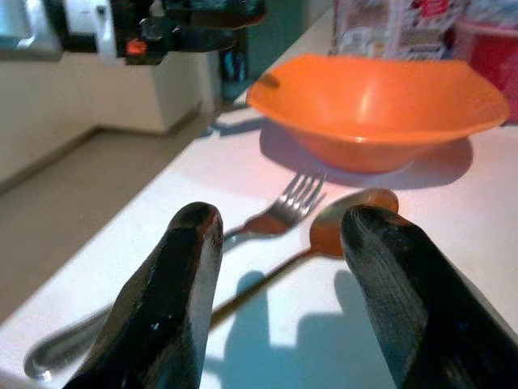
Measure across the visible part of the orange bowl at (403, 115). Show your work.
Real size ~ 15.3 cm
Endpoints: (258, 110), (504, 120)
Apparent size = sqrt((504 - 258)**2 + (120 - 110)**2) = 246 px
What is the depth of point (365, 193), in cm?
21.2
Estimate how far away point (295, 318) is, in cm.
15.4
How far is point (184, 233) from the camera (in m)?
0.080
